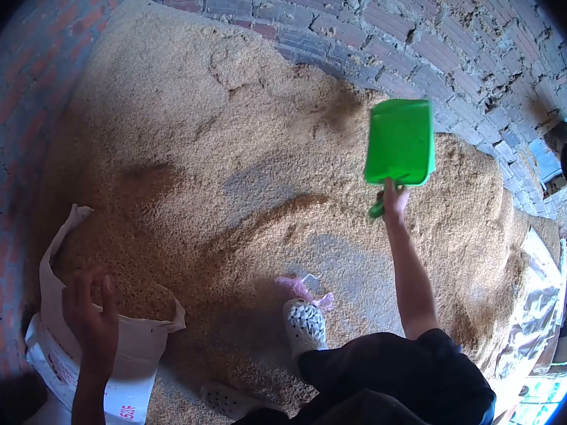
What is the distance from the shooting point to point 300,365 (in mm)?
480

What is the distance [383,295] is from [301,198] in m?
0.46

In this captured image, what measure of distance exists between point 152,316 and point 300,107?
0.82 meters

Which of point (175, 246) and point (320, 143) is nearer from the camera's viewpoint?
point (175, 246)

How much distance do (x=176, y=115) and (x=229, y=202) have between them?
0.37 m

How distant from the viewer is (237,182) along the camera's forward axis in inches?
28.00

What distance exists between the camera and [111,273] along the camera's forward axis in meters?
0.40

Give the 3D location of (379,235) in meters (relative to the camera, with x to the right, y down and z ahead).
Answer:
(0.350, 0.081, 0.731)

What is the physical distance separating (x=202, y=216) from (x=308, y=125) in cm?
50.5

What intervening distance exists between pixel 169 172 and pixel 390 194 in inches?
25.80

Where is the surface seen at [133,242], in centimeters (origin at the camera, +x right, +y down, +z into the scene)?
(-41.6, 8.0, 49.4)

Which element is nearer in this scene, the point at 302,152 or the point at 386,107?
the point at 386,107

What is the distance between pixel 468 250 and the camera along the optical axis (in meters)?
0.78

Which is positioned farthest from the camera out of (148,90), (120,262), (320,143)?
(320,143)

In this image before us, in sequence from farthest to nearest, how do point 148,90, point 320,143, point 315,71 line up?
1. point 320,143
2. point 315,71
3. point 148,90

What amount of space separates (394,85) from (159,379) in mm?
1297

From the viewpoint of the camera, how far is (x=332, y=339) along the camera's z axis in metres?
0.60

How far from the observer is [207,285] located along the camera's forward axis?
0.55 m

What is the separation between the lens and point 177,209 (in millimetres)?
586

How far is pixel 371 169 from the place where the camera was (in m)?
0.67

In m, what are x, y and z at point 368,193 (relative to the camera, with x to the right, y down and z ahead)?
(0.326, -0.074, 0.784)

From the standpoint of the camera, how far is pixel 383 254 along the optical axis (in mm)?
723
